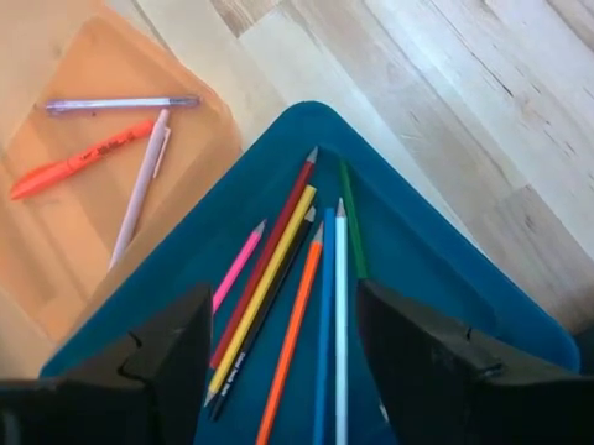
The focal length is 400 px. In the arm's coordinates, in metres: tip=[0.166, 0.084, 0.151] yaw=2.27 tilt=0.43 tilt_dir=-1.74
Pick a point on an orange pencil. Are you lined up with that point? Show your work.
Orange pencil: pixel (314, 251)
Spot straight below the gripper: (330, 244)
Offset right in the image: about -0.009 m
Offset up in the image: about -0.005 m
Image right, in the arm's axes = (cos(yaw), sin(yaw)) = (cos(2.27), sin(2.27)) = (-0.644, 0.765)
Image up, in the arm's axes = (-sin(yaw), cos(yaw)) = (-0.765, -0.644)
Move = offset right * image right + offset up * image up = -0.009 * (-0.644, 0.765) + (-0.005) * (-0.765, -0.644) = (0.010, -0.004) m
Target = tip + move = (0.166, 0.084) + (0.010, -0.004) = (0.176, 0.080) m
Distance to move = sqrt(0.010^2 + (-0.004)^2) = 0.011 m
Lined up (within 0.02 m)? 0.011 < 0.02, so yes
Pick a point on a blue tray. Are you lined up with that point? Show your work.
Blue tray: pixel (427, 263)
Spot straight below the gripper: (330, 244)
Offset right in the image: about 0.061 m
Offset up in the image: about -0.011 m
Image right, in the arm's axes = (cos(yaw), sin(yaw)) = (cos(2.27), sin(2.27)) = (-0.644, 0.765)
Image up, in the arm's axes = (-sin(yaw), cos(yaw)) = (-0.765, -0.644)
Move = offset right * image right + offset up * image up = 0.061 * (-0.644, 0.765) + (-0.011) * (-0.765, -0.644) = (-0.031, 0.054) m
Target = tip + move = (0.166, 0.084) + (-0.031, 0.054) = (0.135, 0.138) m
Distance to move = sqrt((-0.031)^2 + 0.054^2) = 0.062 m
Lined up (within 0.02 m)? 0.062 >= 0.02, so no
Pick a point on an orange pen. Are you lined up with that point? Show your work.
Orange pen: pixel (51, 173)
Spot straight below the gripper: (330, 244)
Offset right in the image: about -0.220 m
Offset up in the image: about 0.051 m
Image right, in the arm's axes = (cos(yaw), sin(yaw)) = (cos(2.27), sin(2.27)) = (-0.644, 0.765)
Image up, in the arm's axes = (-sin(yaw), cos(yaw)) = (-0.765, -0.644)
Move = offset right * image right + offset up * image up = -0.220 * (-0.644, 0.765) + 0.051 * (-0.765, -0.644) = (0.103, -0.201) m
Target = tip + move = (0.166, 0.084) + (0.103, -0.201) = (0.269, -0.117) m
Distance to move = sqrt(0.103^2 + (-0.201)^2) = 0.226 m
Lined up (within 0.02 m)? 0.226 >= 0.02, so no
